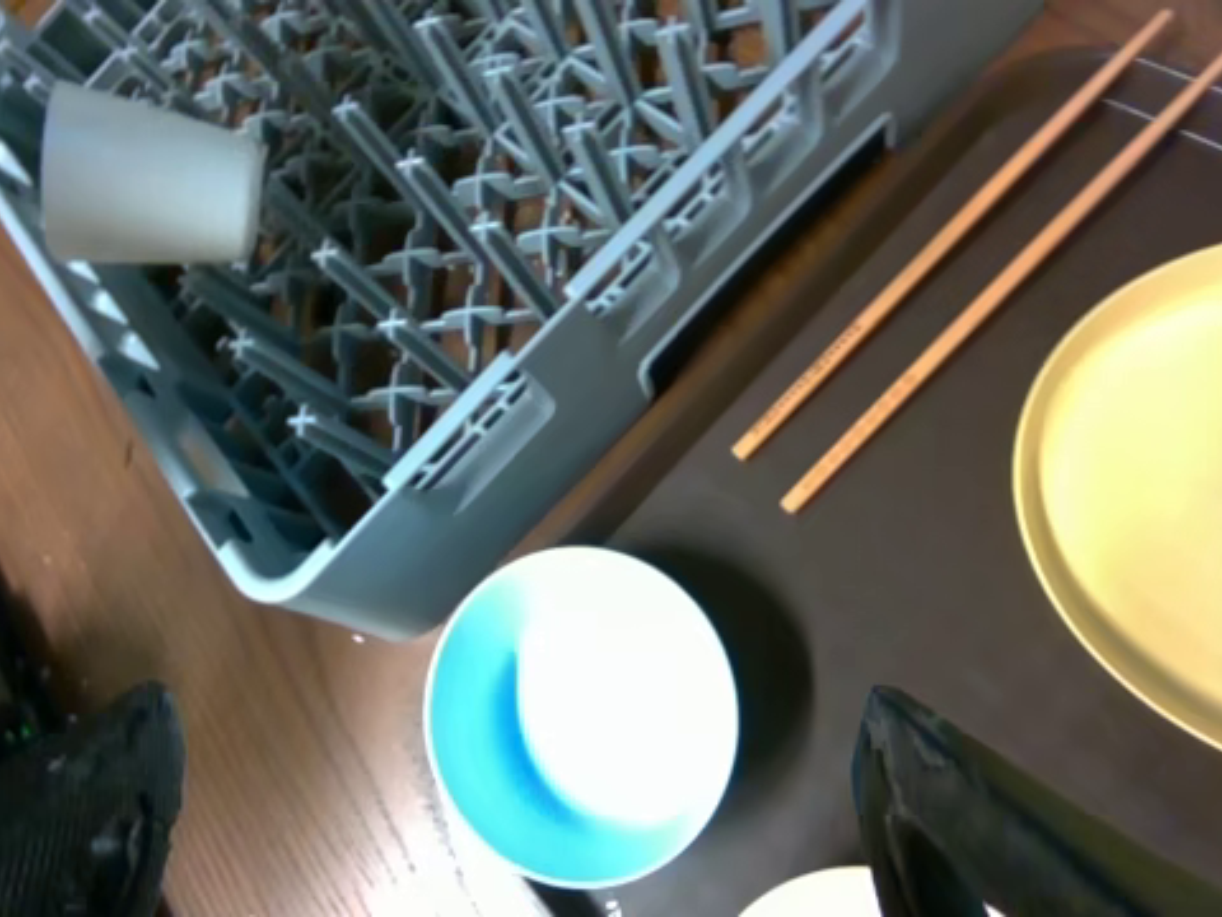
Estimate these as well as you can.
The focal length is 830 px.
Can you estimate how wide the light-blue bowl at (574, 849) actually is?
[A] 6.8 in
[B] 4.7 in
B
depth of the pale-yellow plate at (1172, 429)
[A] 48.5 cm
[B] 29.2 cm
B
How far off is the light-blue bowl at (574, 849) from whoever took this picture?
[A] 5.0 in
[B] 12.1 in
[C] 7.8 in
B
